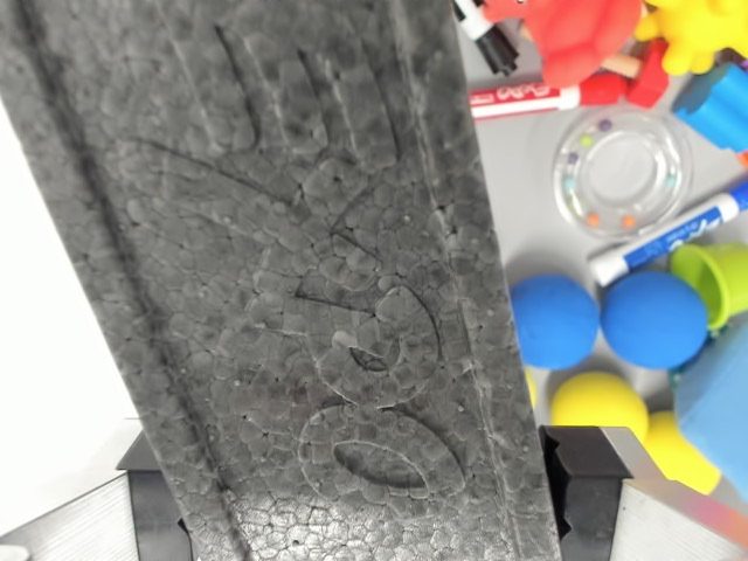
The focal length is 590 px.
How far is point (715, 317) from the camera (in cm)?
37.2
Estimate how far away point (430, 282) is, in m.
0.07
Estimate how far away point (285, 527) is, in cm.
8.8
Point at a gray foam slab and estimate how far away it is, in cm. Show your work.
Location: (304, 269)
Edges: (97, 316), (496, 236)
Size in the image = sqrt((496 - 97)^2 + (316 - 236)^2) = 407 px
Real size: about 4.9 cm
Distance = focal length * real size / size in the image = 590 * 4.9 / 407 = 7.1 cm
